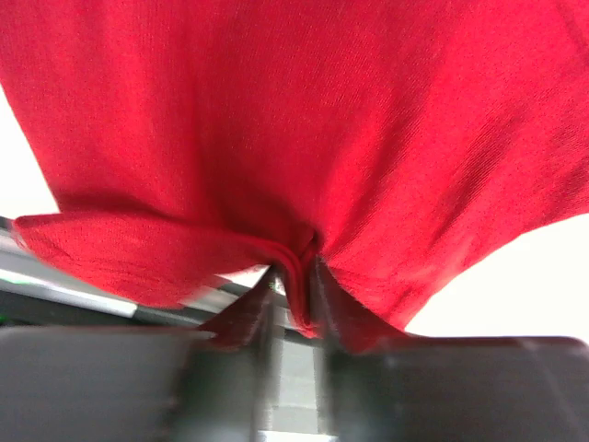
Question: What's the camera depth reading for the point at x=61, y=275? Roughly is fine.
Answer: ~14 centimetres

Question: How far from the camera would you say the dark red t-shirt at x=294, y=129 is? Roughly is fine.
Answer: ~10 centimetres

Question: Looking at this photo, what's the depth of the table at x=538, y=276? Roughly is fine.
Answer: ~19 centimetres

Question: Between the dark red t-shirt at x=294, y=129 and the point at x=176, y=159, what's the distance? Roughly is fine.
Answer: ~4 centimetres

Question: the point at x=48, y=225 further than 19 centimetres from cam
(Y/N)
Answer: N

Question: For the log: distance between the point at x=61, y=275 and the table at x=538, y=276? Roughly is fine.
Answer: ~22 centimetres

